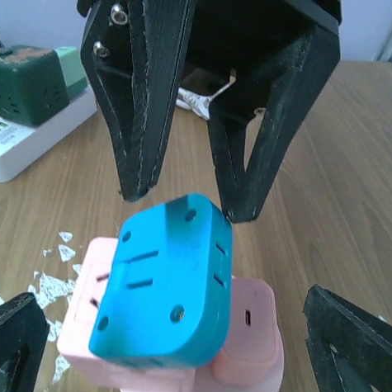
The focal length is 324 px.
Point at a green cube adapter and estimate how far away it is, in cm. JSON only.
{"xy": [32, 82], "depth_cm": 29.4}
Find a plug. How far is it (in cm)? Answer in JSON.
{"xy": [164, 289], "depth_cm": 11.3}
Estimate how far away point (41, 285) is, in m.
0.242
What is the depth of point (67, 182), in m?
0.318
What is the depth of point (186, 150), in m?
0.363
